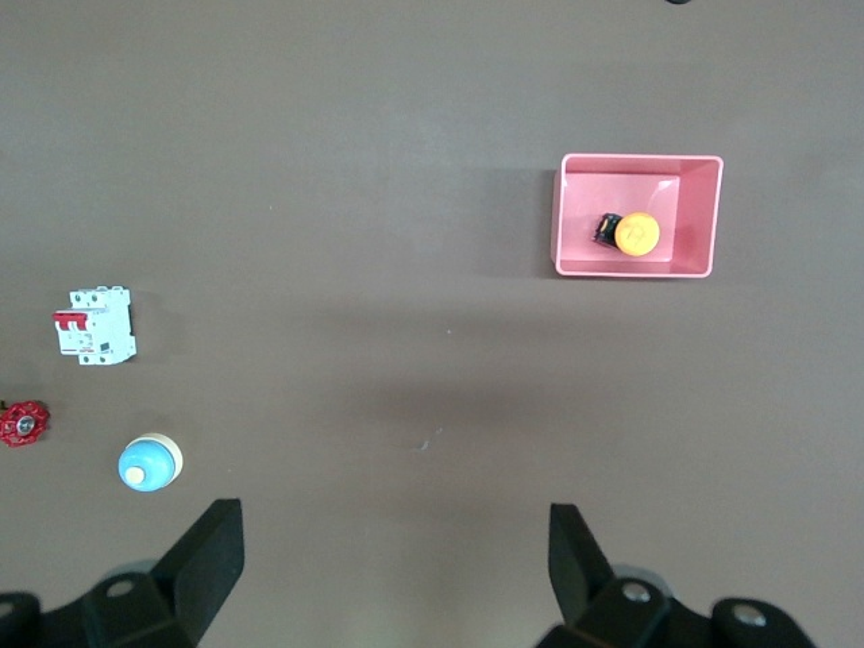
Prompt: Which way, right or left, is the wrong direction to pan the camera to centre the pink bin at (x=579, y=216)?
Response: Left.

Prompt: Which way should the yellow button at (x=631, y=235) slide to get closer to the centre of the photo, right or left?
Response: Left.

